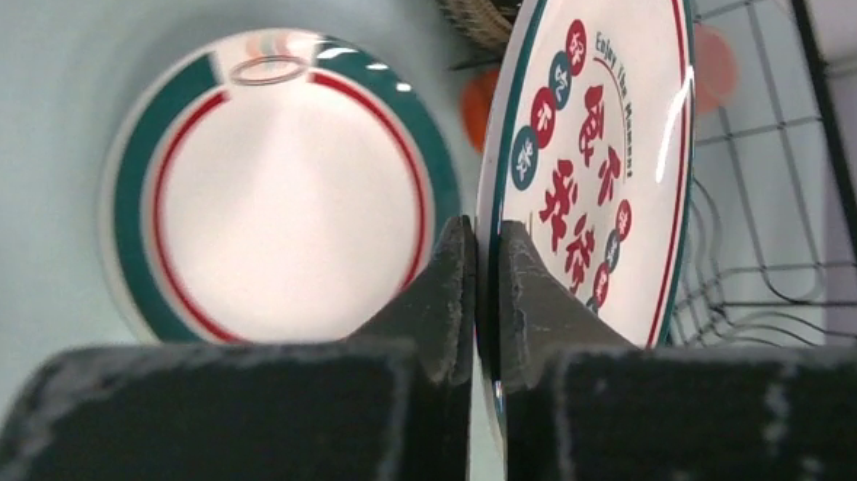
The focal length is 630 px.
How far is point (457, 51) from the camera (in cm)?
46.0
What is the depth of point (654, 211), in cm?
25.7
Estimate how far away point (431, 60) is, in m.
0.44
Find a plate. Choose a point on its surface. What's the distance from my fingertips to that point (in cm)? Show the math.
Where the fingertips would meet: pixel (491, 234), depth ~ 14.9 cm
Plate: pixel (281, 191), depth ~ 33.7 cm
Ahead = object depth - fingertip depth = 33.7 - 14.9 = 18.8 cm
Right of the fingertips ~ -11.7 cm
Down from the fingertips ~ -0.1 cm
Total distance = sqrt(ahead**2 + right**2 + down**2) = sqrt(18.8**2 + (-11.7)**2 + (-0.1)**2) = 22.1 cm
